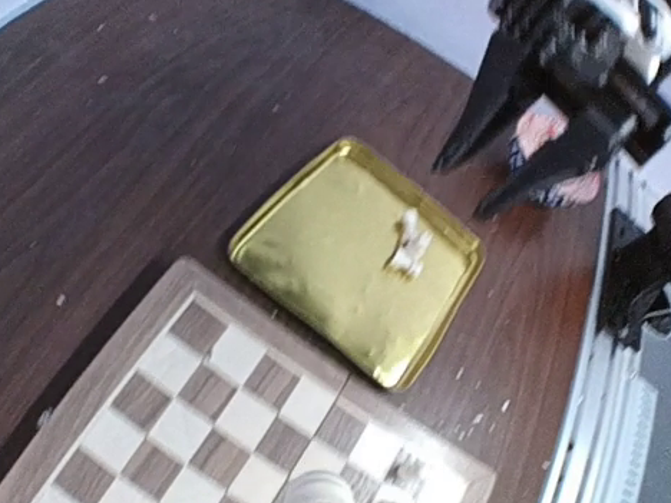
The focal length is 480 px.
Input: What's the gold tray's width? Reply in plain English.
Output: It's about 18 cm across.
